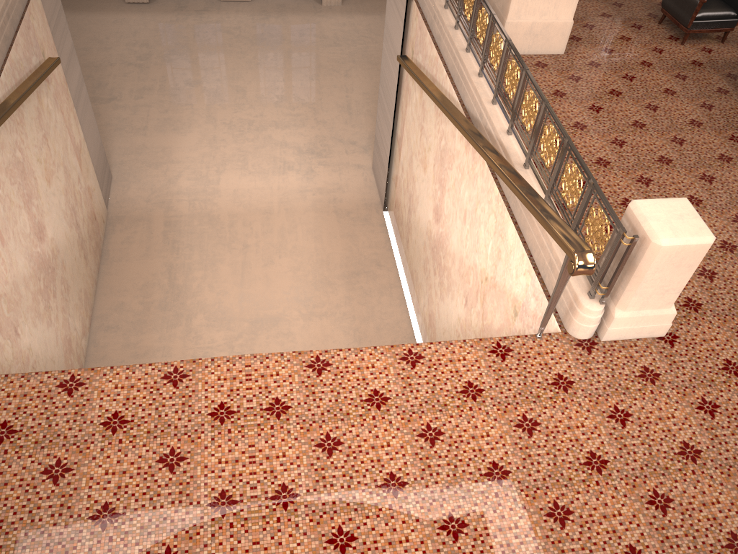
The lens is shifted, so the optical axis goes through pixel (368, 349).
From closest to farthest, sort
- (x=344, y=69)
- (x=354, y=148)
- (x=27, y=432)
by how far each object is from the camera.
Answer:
1. (x=27, y=432)
2. (x=354, y=148)
3. (x=344, y=69)

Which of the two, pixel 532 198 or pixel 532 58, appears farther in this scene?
pixel 532 58

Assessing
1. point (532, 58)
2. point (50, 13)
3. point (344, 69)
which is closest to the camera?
point (532, 58)

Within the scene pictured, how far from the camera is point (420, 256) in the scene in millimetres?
7631

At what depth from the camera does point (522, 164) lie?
15.7 feet

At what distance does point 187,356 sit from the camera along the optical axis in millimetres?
7454

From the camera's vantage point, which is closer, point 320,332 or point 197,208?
point 320,332

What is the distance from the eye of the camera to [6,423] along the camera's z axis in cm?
339

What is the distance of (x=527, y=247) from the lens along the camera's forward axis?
15.0 feet

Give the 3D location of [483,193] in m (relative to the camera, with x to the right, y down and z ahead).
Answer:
(0.96, -1.30, 5.30)

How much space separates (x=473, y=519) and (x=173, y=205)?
7.37m

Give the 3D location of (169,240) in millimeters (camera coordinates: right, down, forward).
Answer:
(-2719, -1491, 8665)

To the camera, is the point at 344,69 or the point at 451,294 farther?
the point at 344,69

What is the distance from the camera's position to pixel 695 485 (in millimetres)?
3446

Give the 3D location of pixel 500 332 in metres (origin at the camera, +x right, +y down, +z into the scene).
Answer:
(1.07, -0.14, 5.16)

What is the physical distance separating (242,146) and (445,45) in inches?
190

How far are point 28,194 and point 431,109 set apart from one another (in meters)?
4.05

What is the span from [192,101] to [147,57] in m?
1.74

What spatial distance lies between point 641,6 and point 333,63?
619 cm

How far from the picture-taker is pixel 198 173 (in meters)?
9.62

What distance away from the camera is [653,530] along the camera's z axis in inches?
129

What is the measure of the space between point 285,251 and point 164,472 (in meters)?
5.77

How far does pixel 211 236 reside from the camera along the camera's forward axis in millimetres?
8771
